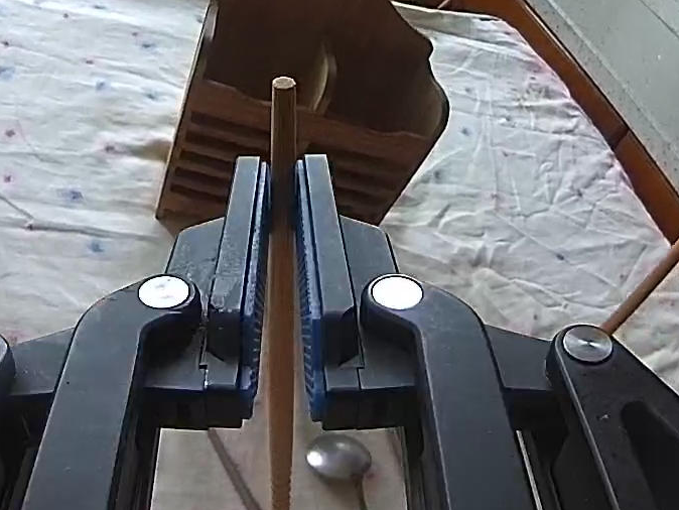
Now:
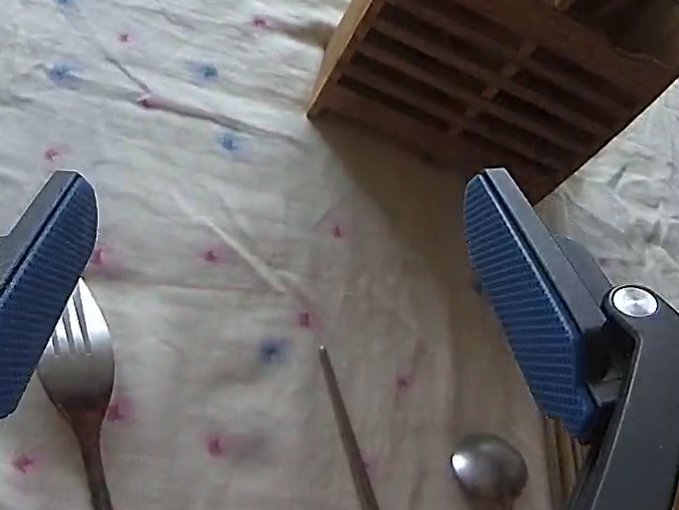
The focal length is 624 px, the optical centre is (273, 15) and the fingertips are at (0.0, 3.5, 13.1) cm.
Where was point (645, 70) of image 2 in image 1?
[404, 143]
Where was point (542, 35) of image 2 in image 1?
[311, 135]
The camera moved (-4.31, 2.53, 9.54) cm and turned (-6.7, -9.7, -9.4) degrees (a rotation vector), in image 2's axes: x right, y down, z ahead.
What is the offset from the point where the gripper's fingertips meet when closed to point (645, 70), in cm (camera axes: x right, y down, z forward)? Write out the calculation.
In image 1: (404, 143)
Lens distortion: too large to triangulate
Depth ≈ 24.2 cm
Right of the camera ≈ 16.6 cm
Down from the camera ≈ 2.4 cm
Offset = (right, down, depth) − fingertips = (16.6, 2.4, 24.2) − (0.0, 3.5, 13.1) = (16.6, -1.1, 11.1) cm
Between the fingers? no
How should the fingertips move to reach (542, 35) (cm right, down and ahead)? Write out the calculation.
In image 1: (311, 135)
Lens distortion: too large to triangulate
Depth ≈ 24.7 cm
Right of the camera ≈ 11.4 cm
Down from the camera ≈ 0.9 cm
Offset = (right, down, depth) − fingertips = (11.4, 0.9, 24.7) − (0.0, 3.5, 13.1) = (11.4, -2.6, 11.6) cm
Between the fingers? no
